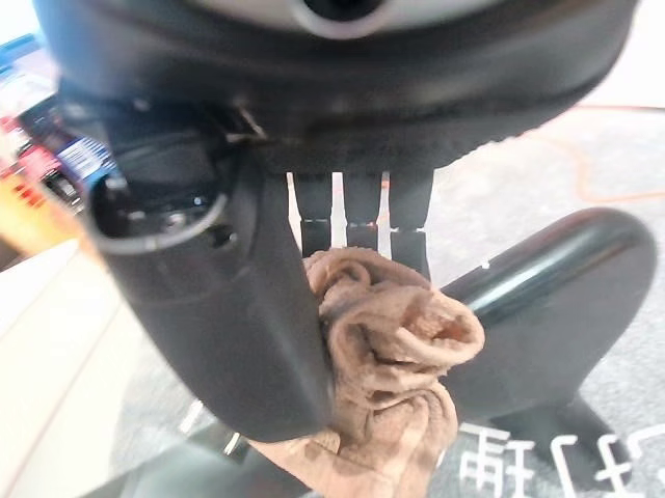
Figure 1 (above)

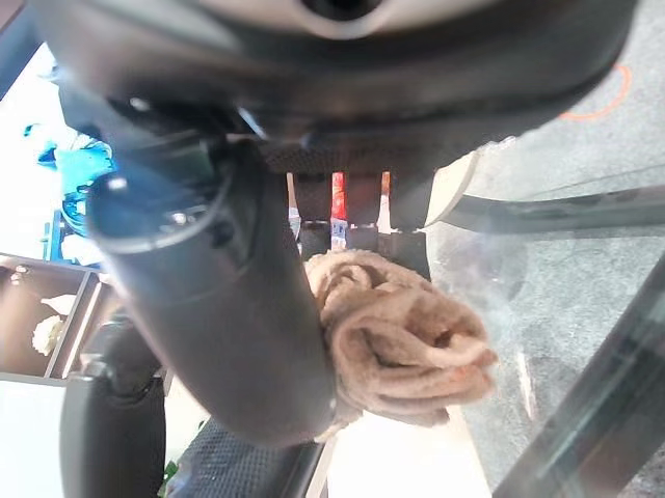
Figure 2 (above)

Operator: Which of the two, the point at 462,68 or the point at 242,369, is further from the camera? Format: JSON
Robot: {"answer": "point at 242,369"}
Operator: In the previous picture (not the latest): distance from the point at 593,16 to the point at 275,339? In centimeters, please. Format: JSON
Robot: {"answer_cm": 7.5}
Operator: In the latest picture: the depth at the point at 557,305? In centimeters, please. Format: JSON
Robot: {"answer_cm": 60.7}
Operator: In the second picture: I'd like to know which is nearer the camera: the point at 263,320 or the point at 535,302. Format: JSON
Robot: {"answer": "point at 263,320"}
